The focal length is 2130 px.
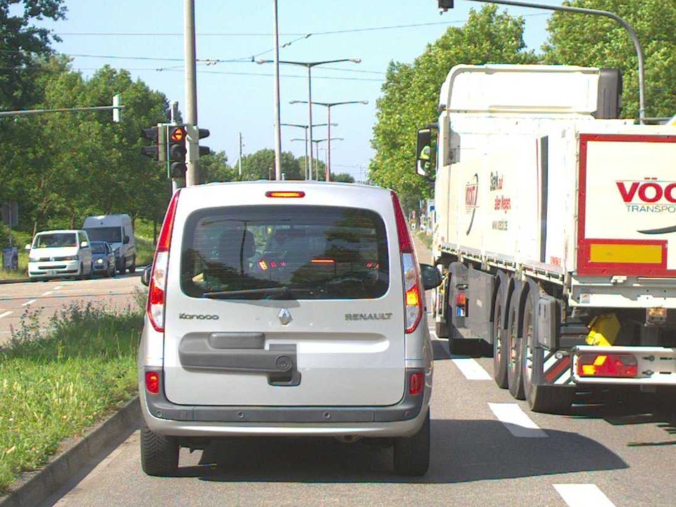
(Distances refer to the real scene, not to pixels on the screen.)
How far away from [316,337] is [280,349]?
225 millimetres

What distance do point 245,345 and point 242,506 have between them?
116cm

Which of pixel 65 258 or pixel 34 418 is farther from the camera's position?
pixel 65 258

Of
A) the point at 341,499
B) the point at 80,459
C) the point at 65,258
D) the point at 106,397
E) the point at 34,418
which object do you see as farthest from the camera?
the point at 65,258

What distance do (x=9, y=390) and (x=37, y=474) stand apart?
4197mm

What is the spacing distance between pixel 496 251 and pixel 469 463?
8.16 meters

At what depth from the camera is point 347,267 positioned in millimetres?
12304

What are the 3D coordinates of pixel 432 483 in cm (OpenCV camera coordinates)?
(56, 136, 1265)

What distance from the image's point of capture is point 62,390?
15112mm

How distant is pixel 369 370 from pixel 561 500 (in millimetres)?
1326

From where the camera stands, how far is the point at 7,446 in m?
11.8

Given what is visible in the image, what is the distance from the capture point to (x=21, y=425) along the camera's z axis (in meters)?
13.4

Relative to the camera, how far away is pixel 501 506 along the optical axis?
458 inches

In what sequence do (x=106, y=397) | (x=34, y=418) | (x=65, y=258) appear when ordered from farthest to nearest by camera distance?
(x=65, y=258) → (x=106, y=397) → (x=34, y=418)

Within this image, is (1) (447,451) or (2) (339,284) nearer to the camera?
(2) (339,284)

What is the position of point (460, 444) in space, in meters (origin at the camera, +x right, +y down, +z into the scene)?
(0.86, 1.32, 14.92)

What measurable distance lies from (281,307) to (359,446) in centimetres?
97

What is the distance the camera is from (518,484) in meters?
12.6

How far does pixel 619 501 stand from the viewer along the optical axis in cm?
1183

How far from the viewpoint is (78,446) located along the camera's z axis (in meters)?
13.2

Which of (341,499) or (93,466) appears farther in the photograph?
(93,466)

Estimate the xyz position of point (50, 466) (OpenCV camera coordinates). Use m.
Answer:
(-1.60, 1.18, 11.90)

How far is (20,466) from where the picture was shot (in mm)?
11333
